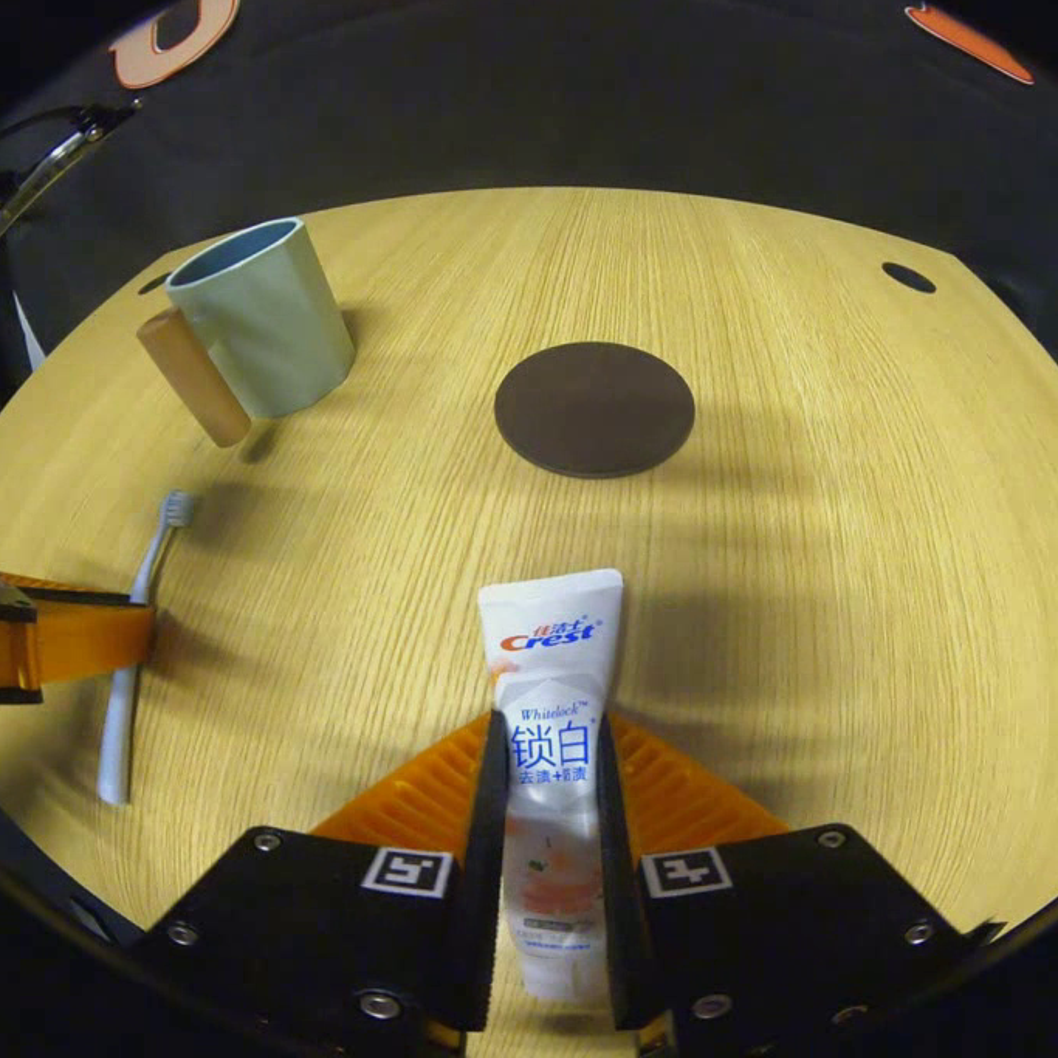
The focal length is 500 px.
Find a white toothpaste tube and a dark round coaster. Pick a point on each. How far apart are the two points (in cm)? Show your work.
White toothpaste tube: pixel (549, 671), depth ≈ 14.1 cm
Dark round coaster: pixel (595, 408), depth ≈ 20.3 cm
Difference across the image ≈ 10.6 cm
Depth difference = 20.3 − 14.1 = 6.2 cm
Straight-line distance = √(difference across the image² + depth difference²) = √(10.6² + 6.2²) = 12.3 cm
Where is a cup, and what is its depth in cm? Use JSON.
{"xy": [265, 322], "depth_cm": 17.6}
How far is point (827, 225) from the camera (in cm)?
32.4
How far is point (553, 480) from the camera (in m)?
0.19
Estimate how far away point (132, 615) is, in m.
0.14
